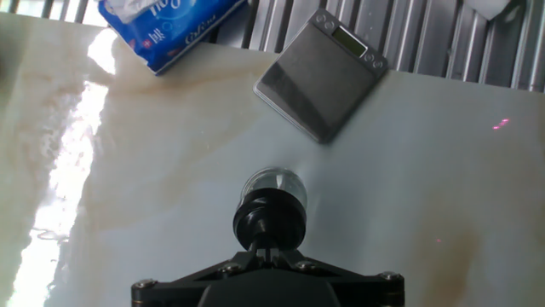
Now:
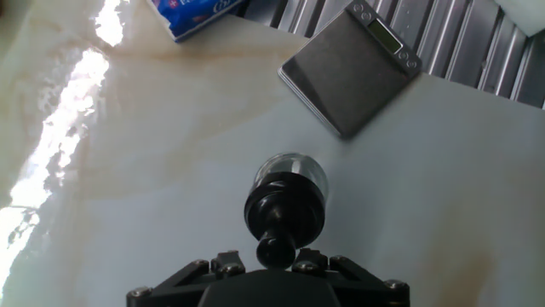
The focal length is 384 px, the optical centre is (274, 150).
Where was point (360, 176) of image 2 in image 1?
[344, 176]
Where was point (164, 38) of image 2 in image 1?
[146, 73]
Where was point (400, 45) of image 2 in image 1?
[365, 48]
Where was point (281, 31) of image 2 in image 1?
[252, 50]
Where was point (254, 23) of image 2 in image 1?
[226, 47]
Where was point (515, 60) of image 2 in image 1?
[479, 43]
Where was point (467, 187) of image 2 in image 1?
[445, 172]
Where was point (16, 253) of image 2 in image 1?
[42, 287]
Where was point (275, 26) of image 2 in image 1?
[246, 47]
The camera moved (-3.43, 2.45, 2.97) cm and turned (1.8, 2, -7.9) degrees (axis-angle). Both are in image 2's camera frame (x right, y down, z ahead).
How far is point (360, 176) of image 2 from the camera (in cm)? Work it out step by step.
Same point in image 1: (344, 176)
Lens distortion: small
With the camera's turn undone = (344, 176) rotated by (-1.8, -2, 7.9) degrees = (325, 196)
Parallax in x = 325 - 360 = -35 px
Pixels from centre = 325 - 274 = 51 px
Depth = (focal length × move right - pixels from centre × move ahead) / parallax = (384 × (-3.43) - 51 × 2.97) / (-35) = (-1317.12 - 151.47) / (-35) = -1468.59 / (-35) = 42.0 cm
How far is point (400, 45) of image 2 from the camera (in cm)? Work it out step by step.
Same point in image 1: (365, 48)
Lens distortion: small
With the camera's turn undone = (365, 48) rotated by (-1.8, -2, 7.9) degrees = (362, 74)
Parallax in x = 362 - 400 = -38 px
Pixels from centre = 362 - 274 = 88 px
Depth = (focal length × move right - pixels from centre × move ahead) / parallax = (384 × (-3.43) - 88 × 2.97) / (-38) = (-1317.12 - 261.36) / (-38) = -1578.48 / (-38) = 41.5 cm
